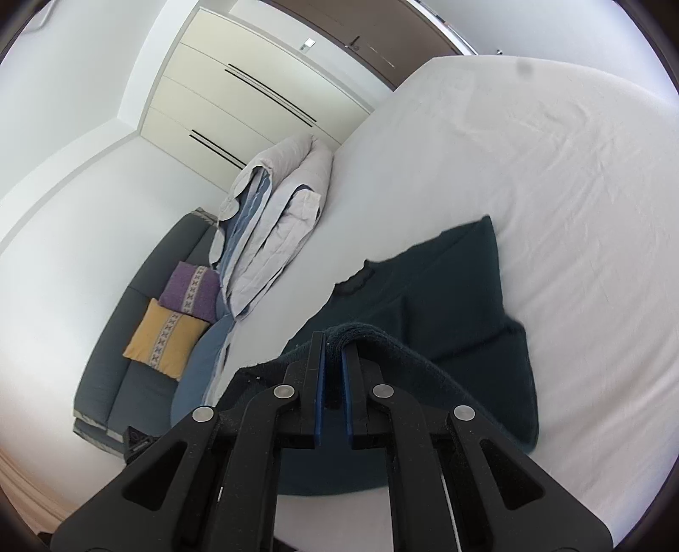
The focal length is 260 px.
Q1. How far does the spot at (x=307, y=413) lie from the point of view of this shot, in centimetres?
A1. 7.0cm

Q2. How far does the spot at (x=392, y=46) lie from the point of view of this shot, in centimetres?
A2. 206.3cm

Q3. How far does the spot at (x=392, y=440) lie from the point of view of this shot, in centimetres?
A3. 5.9cm

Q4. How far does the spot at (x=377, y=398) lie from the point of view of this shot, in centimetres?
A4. 7.4cm

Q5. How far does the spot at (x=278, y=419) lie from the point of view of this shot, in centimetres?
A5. 6.7cm

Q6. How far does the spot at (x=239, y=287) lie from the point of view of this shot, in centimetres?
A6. 107.9cm

